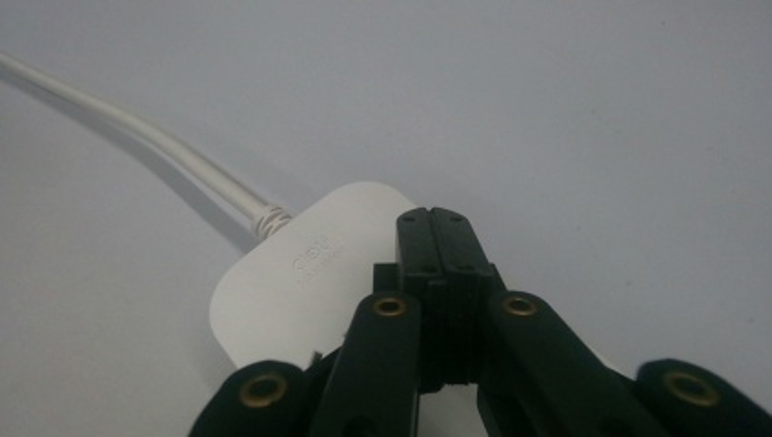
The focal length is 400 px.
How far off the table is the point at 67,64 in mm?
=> 0 millimetres.
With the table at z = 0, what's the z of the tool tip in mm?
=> 34 millimetres.
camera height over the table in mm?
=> 133 millimetres.
